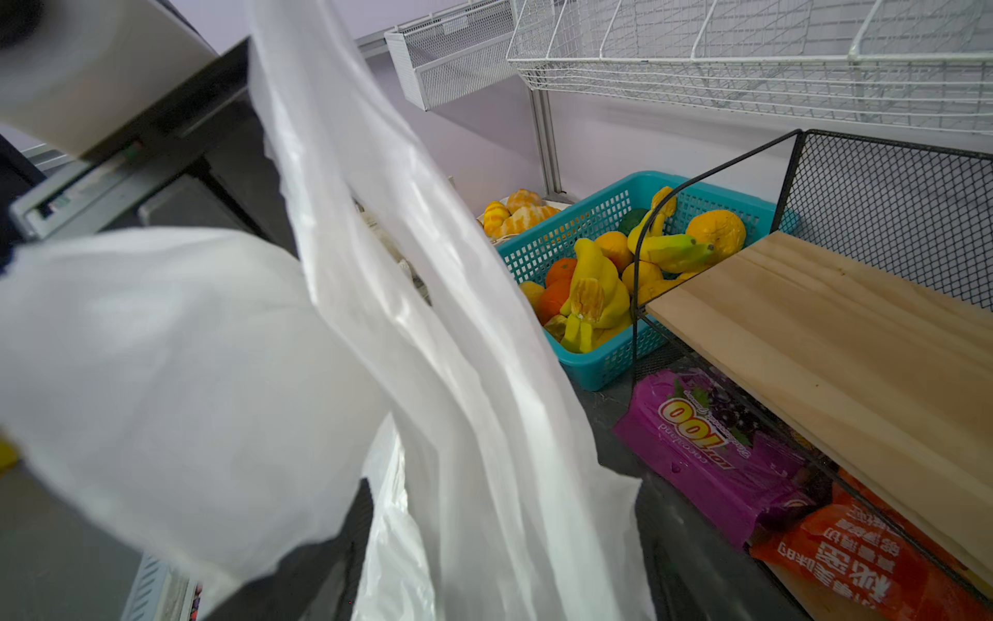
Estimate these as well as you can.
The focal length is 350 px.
> Which way across the photo must the purple snack bag at pixel 670,428 be dragged so that it reaches the red snack bag at pixel 843,548? Answer right or left.
right
> If the black rack at pixel 891,203 stays put, must the gripper move to the right to align with it?
yes
> Is advancing the gripper 30 centimetres enough to take its fingertips past the black rack at pixel 891,203?
yes
> Measured from the black rack at pixel 891,203, is the red snack bag at pixel 843,548 up or down in the camera frame?
down
